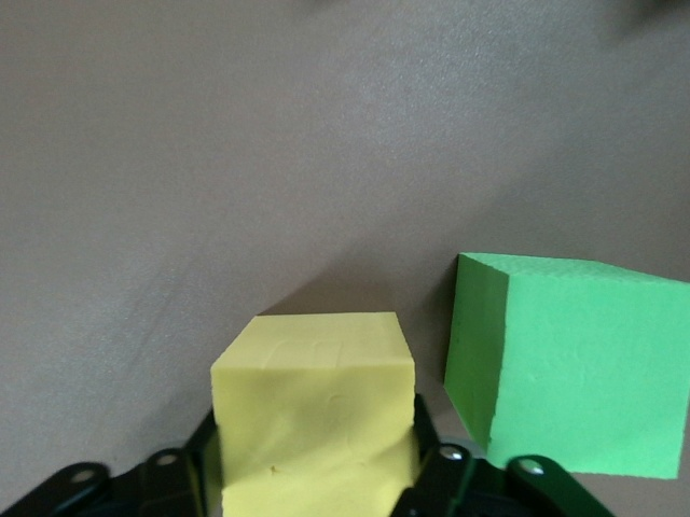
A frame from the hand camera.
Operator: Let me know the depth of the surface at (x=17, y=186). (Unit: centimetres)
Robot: 17.9cm.
